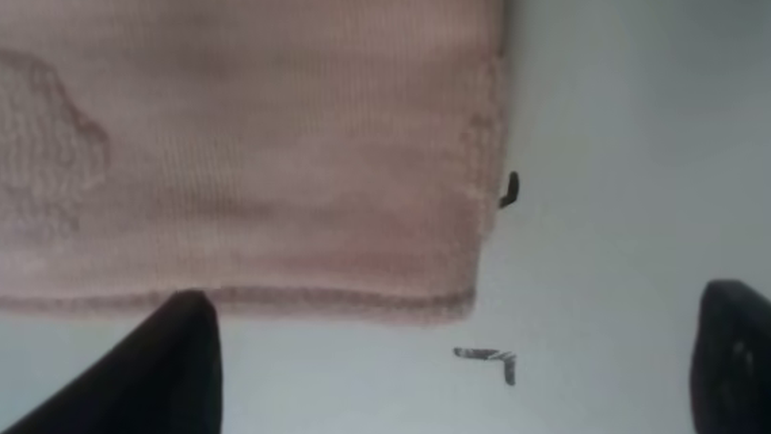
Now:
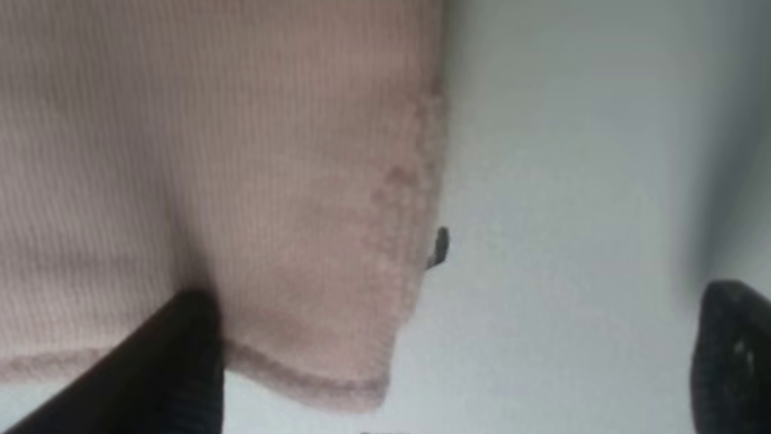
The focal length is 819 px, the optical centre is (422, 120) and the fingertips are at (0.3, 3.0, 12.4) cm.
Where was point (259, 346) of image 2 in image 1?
[370, 277]
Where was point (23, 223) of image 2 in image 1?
[190, 173]
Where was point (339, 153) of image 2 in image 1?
[431, 105]
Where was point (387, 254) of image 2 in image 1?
[474, 183]
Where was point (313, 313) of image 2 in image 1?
[416, 239]
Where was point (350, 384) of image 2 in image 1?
[446, 298]
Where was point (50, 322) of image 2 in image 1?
[204, 258]
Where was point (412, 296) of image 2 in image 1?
[492, 221]
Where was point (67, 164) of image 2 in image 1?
[225, 125]
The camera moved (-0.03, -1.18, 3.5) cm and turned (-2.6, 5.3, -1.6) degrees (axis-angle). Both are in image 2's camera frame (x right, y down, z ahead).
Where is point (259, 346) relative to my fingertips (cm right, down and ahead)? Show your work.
Match in image 1: (370, 277)
Lens distortion: small
With the camera's turn undone = (370, 277) rotated by (2.6, -5.3, 1.6) degrees = (290, 238)
Disparity in y = 238 − 346 = -108 px
Pixels from centre = 238 − 120 = 118 px
Depth = (focal length × move down − pixels from centre × move ahead) / disparity = (819 × (-1.18) − 118 × 3.5) / (-108) = (-966.42 − 413) / (-108) = -1379.42 / (-108) = 12.8 cm
Right of the camera = (x − centre x) × depth / focal length = (259 − 422) × 12.8 / 819 = -2.5 cm
Down from the camera = (y − centre y) × depth / focal length = (346 − 120) × 12.8 / 819 = 3.5 cm
From the fingertips = (right, down, depth) − fingertips = (-2.5, 3.5, 12.8) − (0.3, 3.0, 12.4) = (-2.8, 0.5, 0.4) cm
Between the fingers? maybe
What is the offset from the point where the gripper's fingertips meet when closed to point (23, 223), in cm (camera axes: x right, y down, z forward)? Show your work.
Match in image 1: (190, 173)
Lens distortion: small
With the camera's turn undone = (190, 173) rotated by (2.6, -5.3, 1.6) degrees = (105, 129)
Disparity in y = 129 − 223 = -94 px
Pixels from centre = 129 − 120 = 9 px
Depth = (focal length × move down − pixels from centre × move ahead) / disparity = (819 × (-1.18) − 9 × 3.5) / (-94) = (-966.42 − 31.5) / (-94) = -997.92 / (-94) = 10.6 cm
Right of the camera = (x − centre x) × depth / focal length = (23 − 422) × 10.6 / 819 = -5.2 cm
Down from the camera = (y − centre y) × depth / focal length = (223 − 120) × 10.6 / 819 = 1.3 cm
From the fingertips = (right, down, depth) − fingertips = (-5.2, 1.3, 10.6) − (0.3, 3.0, 12.4) = (-5.5, -1.7, -1.8) cm
Between the fingers? no
